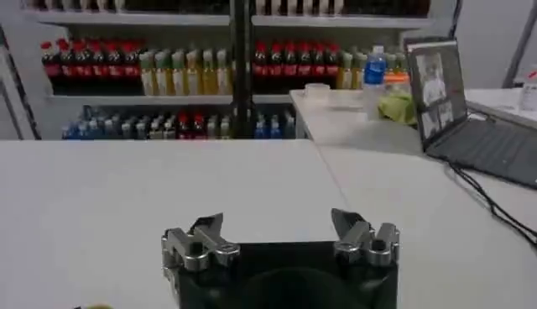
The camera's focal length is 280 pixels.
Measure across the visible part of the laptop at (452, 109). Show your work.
Real size: about 31.8 cm
Edges: (408, 60), (517, 183)
Apparent size = sqrt((517 - 408)^2 + (183 - 60)^2) = 164 px
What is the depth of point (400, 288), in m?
0.299
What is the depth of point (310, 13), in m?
1.310
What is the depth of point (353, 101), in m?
1.068
